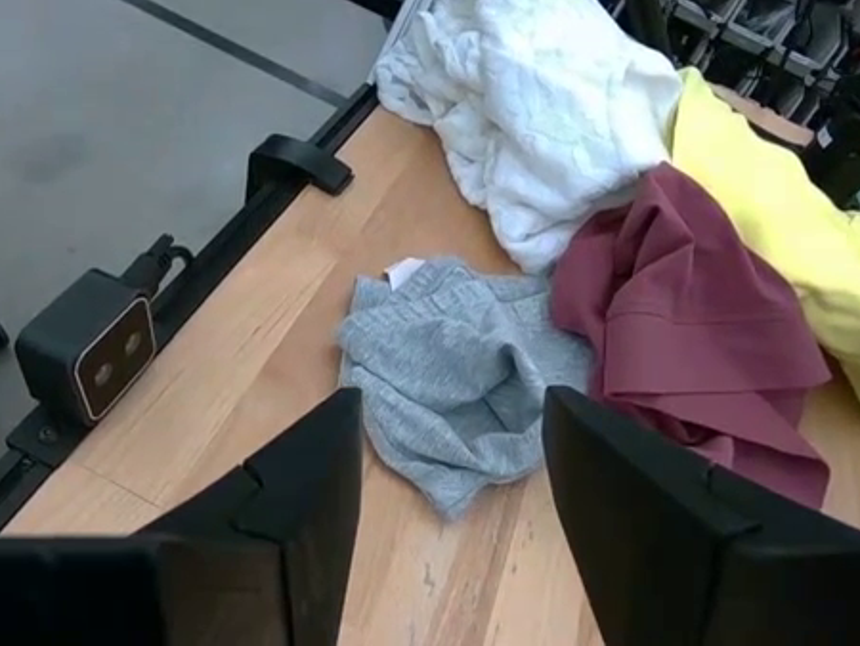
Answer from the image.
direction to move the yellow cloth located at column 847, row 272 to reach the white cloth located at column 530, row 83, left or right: left
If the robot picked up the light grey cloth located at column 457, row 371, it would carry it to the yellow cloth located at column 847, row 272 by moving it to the right in the frame.
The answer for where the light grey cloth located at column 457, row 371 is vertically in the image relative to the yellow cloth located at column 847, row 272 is down.
